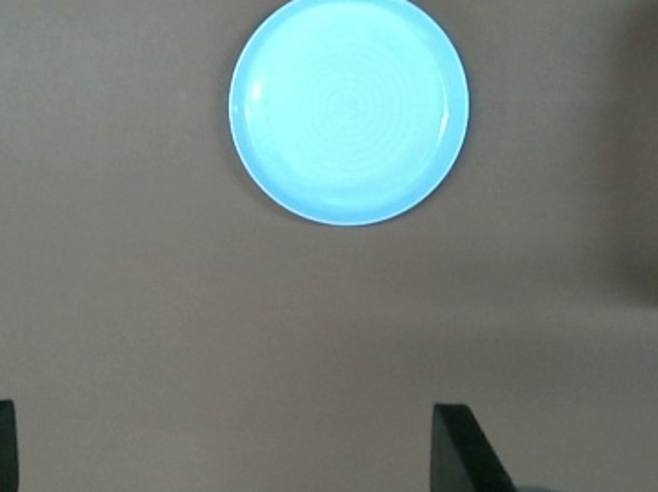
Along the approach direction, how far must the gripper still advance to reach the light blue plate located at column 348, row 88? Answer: 16.0 inches
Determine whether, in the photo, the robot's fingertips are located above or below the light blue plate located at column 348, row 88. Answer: below
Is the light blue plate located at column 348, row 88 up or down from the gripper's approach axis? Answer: up
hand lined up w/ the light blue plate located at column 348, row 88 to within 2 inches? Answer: nope
